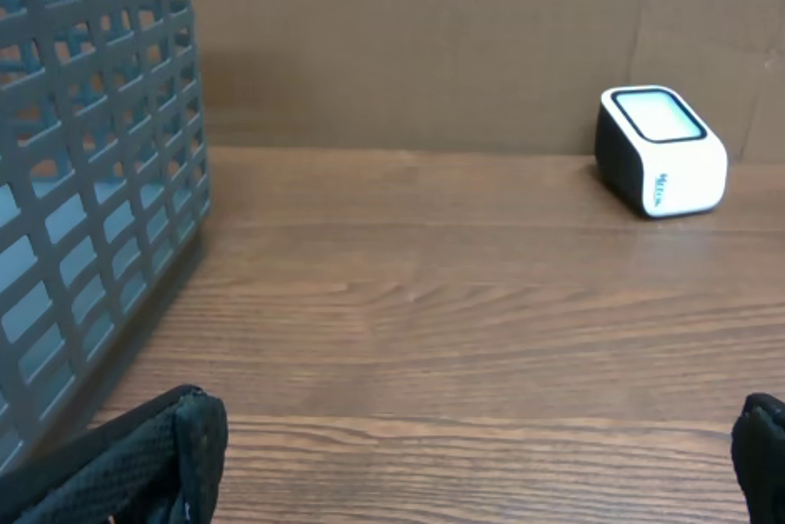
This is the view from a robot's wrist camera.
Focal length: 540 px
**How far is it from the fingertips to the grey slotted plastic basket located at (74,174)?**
Approximately 0.233 meters

